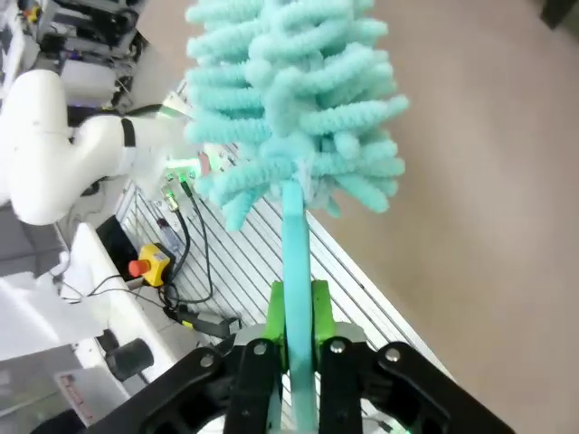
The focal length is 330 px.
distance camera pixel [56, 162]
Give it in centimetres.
39.4 centimetres
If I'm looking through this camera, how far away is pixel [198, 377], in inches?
3.5 inches
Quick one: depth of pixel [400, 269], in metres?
0.382 metres
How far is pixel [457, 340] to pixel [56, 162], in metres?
0.610 metres
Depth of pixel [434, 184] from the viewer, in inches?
13.7 inches
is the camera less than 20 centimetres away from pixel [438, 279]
No
